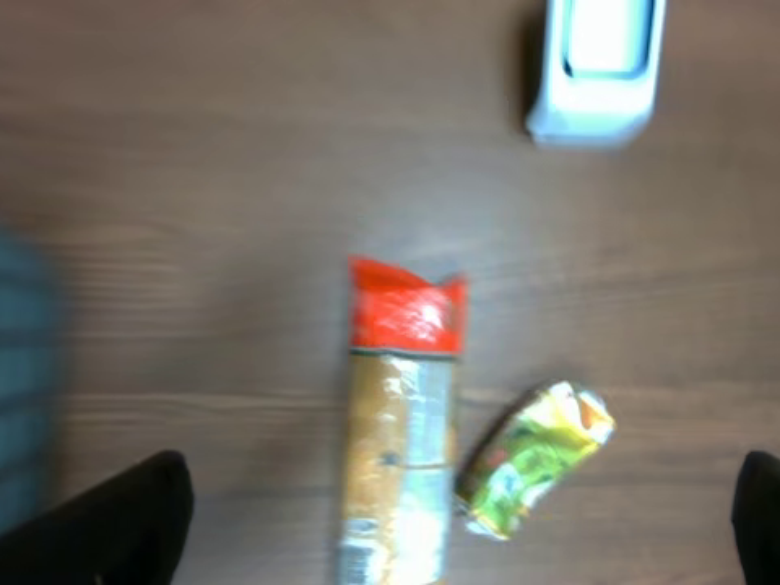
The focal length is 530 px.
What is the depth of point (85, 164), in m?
0.381
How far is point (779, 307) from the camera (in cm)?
49.2
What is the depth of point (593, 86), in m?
0.396
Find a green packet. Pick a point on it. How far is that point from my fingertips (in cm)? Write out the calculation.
Where the fingertips would meet: at (448, 480), depth ≈ 9.5 cm
Green packet: at (554, 431), depth ≈ 40.0 cm
Forward = object depth - fingertip depth = 40.0 - 9.5 = 30.5 cm
Right of the fingertips ≈ 7.8 cm
Down from the fingertips ≈ 7.0 cm
Straight-line distance = √(forward² + right² + down²) = √(30.5² + 7.8² + 7.0²) = 32.3 cm
